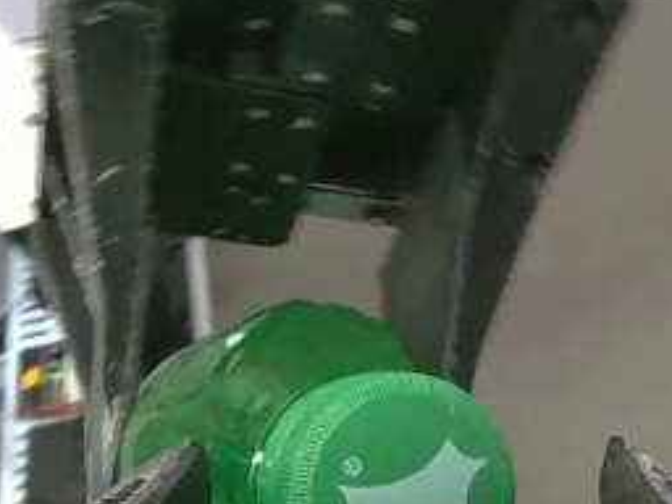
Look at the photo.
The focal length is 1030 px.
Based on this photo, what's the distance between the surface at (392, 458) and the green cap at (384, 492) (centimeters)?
I'd say 0.4cm.

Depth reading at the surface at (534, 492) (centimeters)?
The camera is 55.6cm from the surface at (534, 492).

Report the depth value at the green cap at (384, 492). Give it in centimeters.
Close to 11.8cm.

